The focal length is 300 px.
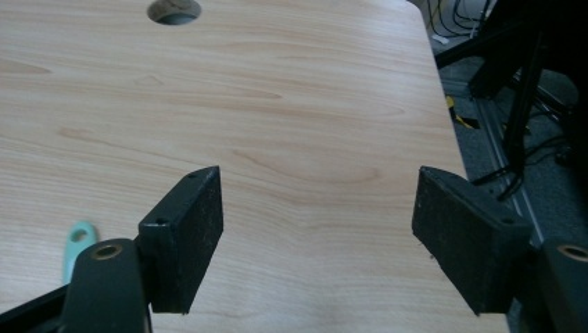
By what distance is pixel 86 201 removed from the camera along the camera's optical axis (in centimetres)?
17.2

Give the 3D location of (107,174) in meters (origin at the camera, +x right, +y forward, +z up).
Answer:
(-0.114, 0.183, -0.005)

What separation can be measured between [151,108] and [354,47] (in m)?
0.18

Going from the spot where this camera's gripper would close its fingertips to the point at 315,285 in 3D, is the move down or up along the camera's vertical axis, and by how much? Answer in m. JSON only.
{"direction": "down", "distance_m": 0.057}

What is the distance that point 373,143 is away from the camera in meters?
0.22

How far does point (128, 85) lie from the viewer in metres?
0.23

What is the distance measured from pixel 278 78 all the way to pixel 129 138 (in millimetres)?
119

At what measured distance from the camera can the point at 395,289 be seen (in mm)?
163

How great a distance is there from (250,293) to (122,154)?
11.9cm

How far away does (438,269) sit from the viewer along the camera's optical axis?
6.72 inches

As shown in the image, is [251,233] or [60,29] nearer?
[251,233]

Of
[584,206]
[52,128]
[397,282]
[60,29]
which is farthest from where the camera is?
[584,206]

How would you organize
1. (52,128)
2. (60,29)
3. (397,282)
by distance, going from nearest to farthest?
1. (397,282)
2. (52,128)
3. (60,29)

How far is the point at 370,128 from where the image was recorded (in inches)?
8.87

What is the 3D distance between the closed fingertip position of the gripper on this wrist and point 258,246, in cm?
7.4

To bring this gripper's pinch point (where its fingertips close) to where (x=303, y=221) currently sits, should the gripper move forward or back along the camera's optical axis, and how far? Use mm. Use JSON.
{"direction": "forward", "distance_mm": 67}

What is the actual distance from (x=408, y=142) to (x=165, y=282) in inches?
7.70

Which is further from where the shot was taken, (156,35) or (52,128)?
(156,35)

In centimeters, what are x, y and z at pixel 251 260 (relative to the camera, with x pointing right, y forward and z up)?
(-2.3, 16.4, -5.1)

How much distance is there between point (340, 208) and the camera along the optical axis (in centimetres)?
18.6

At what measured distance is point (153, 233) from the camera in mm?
66

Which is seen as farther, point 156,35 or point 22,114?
point 156,35

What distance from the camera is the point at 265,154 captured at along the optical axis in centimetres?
20.3

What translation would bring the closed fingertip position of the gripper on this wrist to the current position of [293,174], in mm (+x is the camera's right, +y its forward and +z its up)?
(-9, 84, 1)

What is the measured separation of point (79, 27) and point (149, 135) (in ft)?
0.47

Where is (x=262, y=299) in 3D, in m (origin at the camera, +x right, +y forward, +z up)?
(-0.016, 0.153, -0.068)

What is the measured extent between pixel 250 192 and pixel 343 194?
59 millimetres
